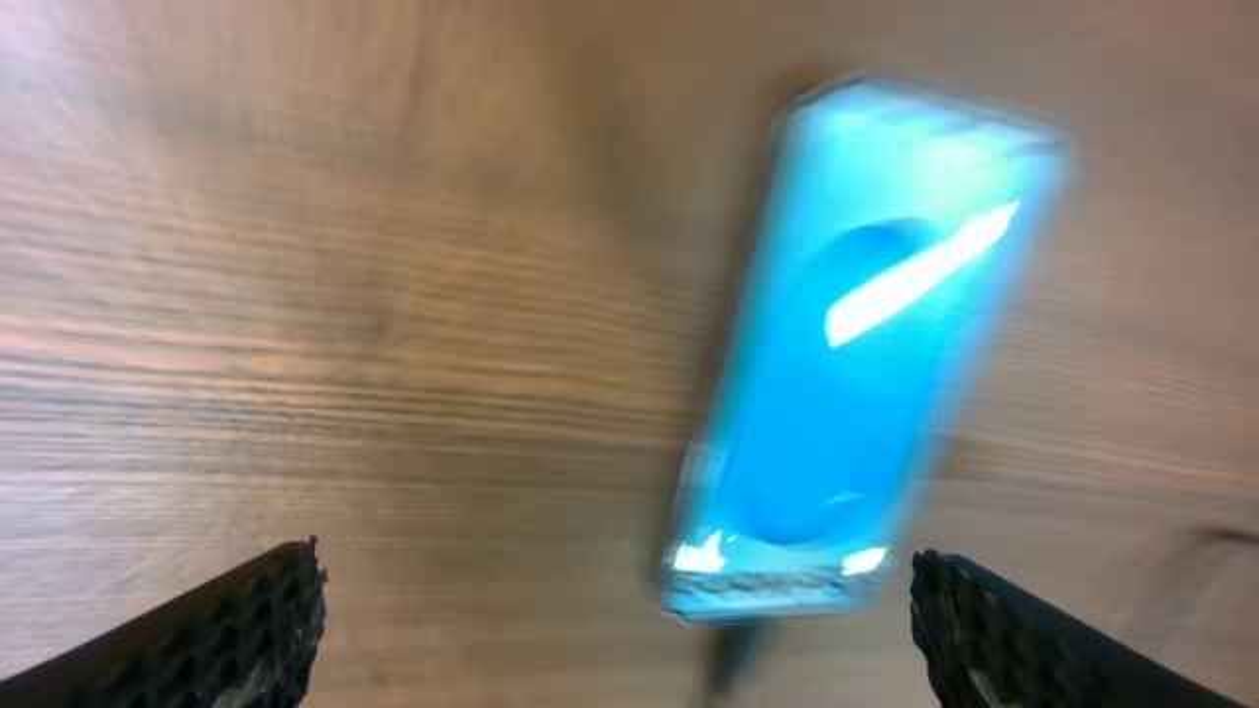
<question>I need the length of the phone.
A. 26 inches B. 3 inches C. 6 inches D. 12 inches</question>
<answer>C</answer>
